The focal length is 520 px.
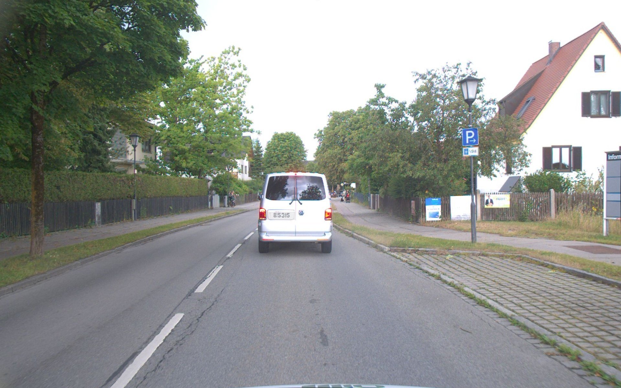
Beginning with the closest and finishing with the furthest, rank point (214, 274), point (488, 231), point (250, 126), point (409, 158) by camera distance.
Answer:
1. point (214, 274)
2. point (488, 231)
3. point (409, 158)
4. point (250, 126)

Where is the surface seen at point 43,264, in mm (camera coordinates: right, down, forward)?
(-5956, 1529, 11423)

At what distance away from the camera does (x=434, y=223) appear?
20.3 meters

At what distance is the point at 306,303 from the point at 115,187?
1909 centimetres

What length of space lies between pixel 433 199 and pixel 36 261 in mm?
14355

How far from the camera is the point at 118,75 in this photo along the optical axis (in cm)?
1243

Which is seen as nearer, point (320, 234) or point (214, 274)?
point (214, 274)

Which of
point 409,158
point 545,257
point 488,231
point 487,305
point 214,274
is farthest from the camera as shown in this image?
point 409,158

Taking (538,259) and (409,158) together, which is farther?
(409,158)

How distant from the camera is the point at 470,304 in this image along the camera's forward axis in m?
7.29

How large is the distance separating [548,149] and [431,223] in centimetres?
1098

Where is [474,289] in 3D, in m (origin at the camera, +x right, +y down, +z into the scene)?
(2.54, 1.50, 8.33)

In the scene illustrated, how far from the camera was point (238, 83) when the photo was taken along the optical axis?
4218cm

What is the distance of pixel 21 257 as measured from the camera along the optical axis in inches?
514

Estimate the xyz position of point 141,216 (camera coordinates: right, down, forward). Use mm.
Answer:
(-9130, 1293, 27372)

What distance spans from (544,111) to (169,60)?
2198 cm

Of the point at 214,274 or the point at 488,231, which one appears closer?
the point at 214,274

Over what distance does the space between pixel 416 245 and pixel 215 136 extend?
87.8ft

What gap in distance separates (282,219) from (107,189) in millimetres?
13912

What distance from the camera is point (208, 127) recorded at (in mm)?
38486

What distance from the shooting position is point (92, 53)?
1071cm

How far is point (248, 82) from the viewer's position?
42.3m

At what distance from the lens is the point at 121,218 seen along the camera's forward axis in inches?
978
